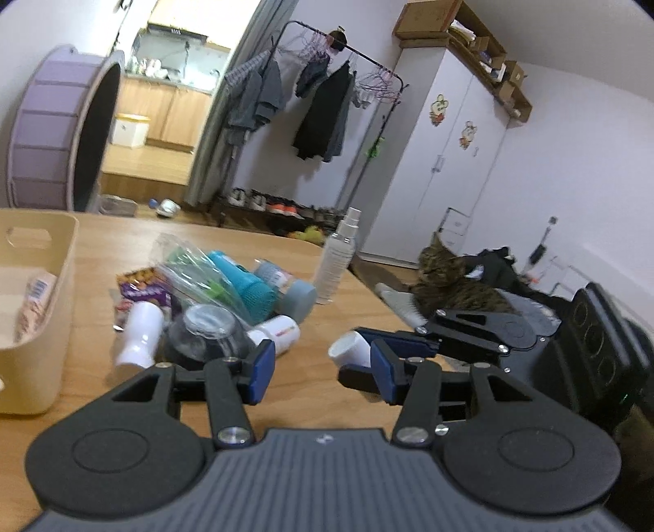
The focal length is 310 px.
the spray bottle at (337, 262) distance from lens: 0.396 m.
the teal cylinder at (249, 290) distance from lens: 0.298 m.
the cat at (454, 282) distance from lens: 0.690 m.
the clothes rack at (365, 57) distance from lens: 1.730 m.
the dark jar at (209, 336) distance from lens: 0.200 m.
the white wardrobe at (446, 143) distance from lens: 2.115 m.
